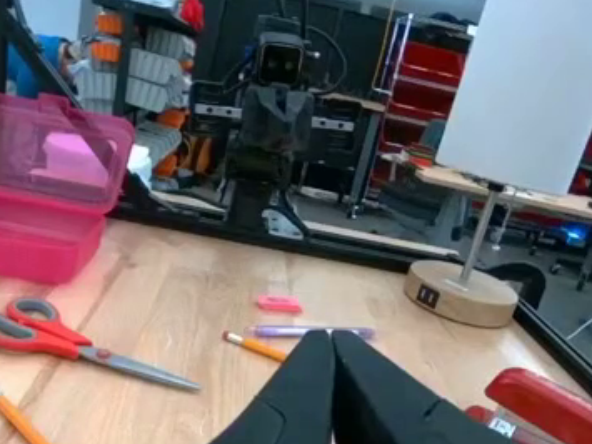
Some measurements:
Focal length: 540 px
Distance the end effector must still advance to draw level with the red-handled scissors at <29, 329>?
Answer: approx. 27.6 cm
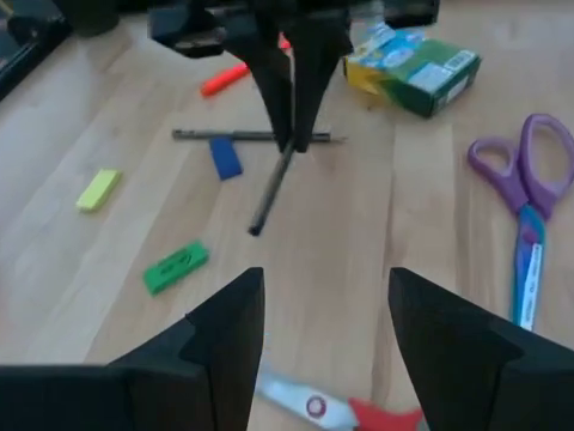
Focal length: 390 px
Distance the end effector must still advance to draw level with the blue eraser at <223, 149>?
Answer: approx. 25.8 cm
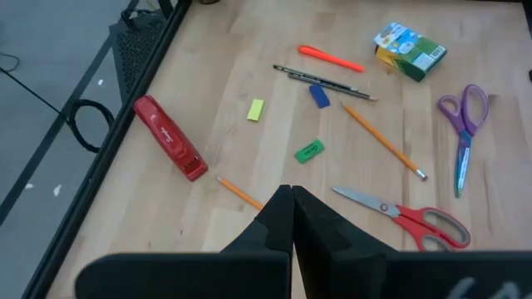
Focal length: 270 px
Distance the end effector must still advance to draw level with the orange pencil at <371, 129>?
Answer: approx. 34.4 cm
